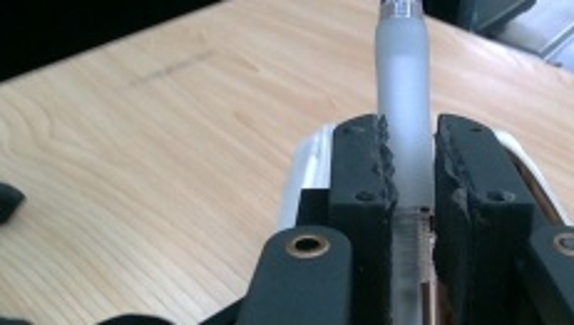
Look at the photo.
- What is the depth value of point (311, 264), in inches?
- Roughly 2.7 in from the viewpoint.
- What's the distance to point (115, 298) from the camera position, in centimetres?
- The depth is 29.8 cm.
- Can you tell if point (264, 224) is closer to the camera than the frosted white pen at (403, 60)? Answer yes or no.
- no
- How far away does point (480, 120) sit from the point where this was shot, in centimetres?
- The depth is 40.4 cm.
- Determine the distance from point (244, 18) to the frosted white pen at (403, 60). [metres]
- Roughly 0.451 m.
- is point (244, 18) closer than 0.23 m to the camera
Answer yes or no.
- no
